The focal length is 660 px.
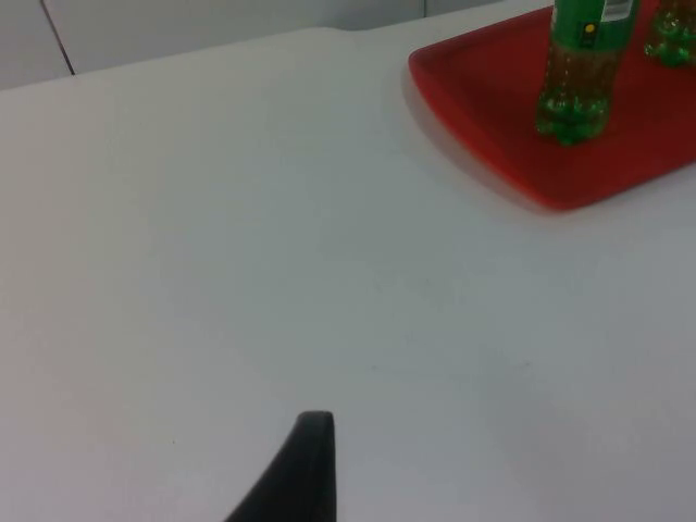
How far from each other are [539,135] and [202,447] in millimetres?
387

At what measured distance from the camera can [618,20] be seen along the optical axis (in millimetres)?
490

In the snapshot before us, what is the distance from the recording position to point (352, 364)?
45.6cm

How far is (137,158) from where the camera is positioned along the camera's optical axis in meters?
0.61

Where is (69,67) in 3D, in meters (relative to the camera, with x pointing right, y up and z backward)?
(-0.292, 0.212, -0.694)

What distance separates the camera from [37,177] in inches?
23.62

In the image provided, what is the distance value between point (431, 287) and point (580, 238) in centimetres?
12.6

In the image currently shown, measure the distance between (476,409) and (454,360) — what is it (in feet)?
0.13

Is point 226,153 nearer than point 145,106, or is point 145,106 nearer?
point 226,153

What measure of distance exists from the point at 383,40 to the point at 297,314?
14.62 inches

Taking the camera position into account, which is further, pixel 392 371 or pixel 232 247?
pixel 232 247

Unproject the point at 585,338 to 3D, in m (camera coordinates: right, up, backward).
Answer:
(0.160, -0.045, -0.460)

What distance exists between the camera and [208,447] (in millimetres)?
422

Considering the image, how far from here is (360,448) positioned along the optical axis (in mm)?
416

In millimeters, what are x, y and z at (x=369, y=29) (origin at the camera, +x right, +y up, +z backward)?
(18, 266, -733)

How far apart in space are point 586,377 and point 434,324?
10.6cm

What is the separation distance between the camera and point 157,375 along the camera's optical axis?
45.9cm

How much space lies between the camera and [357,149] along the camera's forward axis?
0.60 meters

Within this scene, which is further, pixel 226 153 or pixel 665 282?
pixel 226 153

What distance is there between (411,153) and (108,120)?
297 mm

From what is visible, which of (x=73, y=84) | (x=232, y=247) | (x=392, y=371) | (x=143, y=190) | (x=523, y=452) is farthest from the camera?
(x=73, y=84)

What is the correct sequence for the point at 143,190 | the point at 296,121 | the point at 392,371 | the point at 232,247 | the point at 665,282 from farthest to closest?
the point at 296,121
the point at 143,190
the point at 232,247
the point at 665,282
the point at 392,371

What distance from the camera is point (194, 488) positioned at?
15.95 inches
